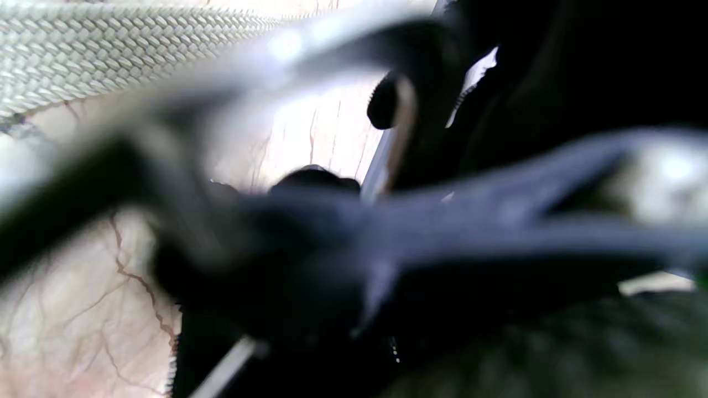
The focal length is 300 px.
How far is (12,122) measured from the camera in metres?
0.104

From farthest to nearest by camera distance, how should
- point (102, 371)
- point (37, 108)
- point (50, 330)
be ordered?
point (102, 371) > point (50, 330) > point (37, 108)

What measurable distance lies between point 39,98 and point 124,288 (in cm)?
10.1

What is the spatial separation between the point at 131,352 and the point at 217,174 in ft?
0.387

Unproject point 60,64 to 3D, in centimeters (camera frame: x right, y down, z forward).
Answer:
(-11.0, -5.0, 11.1)

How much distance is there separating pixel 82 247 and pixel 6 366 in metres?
0.055

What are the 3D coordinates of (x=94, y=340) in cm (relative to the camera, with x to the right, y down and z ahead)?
(-13.6, 7.4, 15.6)

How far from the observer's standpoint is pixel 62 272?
133 mm

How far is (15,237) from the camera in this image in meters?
0.114

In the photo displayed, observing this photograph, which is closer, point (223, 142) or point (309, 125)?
point (223, 142)

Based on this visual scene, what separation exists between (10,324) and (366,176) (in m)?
0.372

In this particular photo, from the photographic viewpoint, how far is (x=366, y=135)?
401 millimetres

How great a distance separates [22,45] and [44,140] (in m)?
0.034

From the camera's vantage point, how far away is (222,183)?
7.99 inches

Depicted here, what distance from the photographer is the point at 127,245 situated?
0.156 m

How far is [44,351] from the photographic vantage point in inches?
5.33

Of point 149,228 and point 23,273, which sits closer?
point 23,273

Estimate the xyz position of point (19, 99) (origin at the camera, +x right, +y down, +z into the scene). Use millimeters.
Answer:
(-118, -35, 104)

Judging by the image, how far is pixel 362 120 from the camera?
0.376 m

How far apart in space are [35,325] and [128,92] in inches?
4.34

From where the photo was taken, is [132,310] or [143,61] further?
[132,310]

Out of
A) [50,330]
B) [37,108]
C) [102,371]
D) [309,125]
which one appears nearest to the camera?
[37,108]

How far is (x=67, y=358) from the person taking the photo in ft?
0.480
